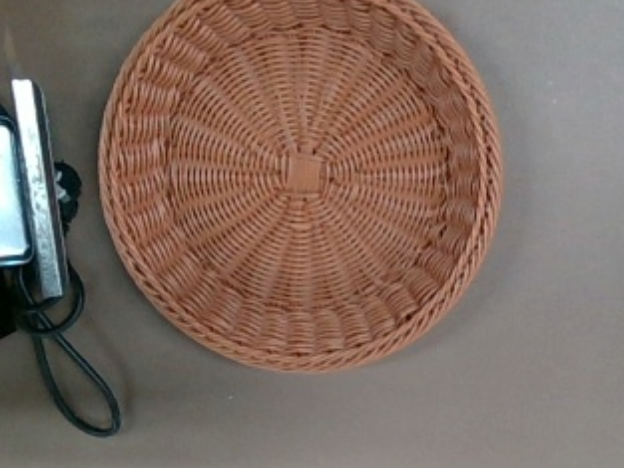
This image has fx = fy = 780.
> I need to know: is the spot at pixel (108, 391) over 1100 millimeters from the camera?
no
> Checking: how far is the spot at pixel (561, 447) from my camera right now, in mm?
639 millimeters
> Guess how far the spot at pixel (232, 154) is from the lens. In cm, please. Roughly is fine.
61 centimeters
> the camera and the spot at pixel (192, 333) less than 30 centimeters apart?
no
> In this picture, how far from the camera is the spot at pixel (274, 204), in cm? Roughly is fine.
61 centimeters
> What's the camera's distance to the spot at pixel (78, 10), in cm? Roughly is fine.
62 centimeters
